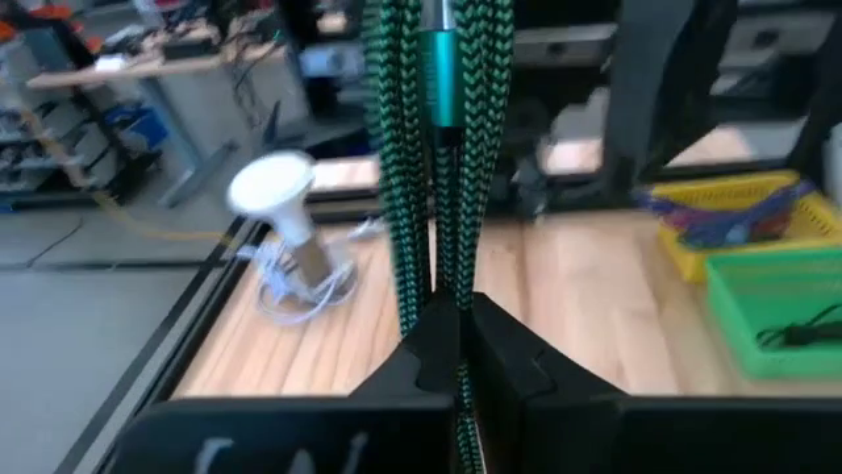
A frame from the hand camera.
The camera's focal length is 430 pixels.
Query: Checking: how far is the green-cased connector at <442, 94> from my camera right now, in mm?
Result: The green-cased connector at <442, 94> sits about 86 mm away.
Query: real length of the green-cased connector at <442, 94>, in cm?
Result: Approximately 1.8 cm.
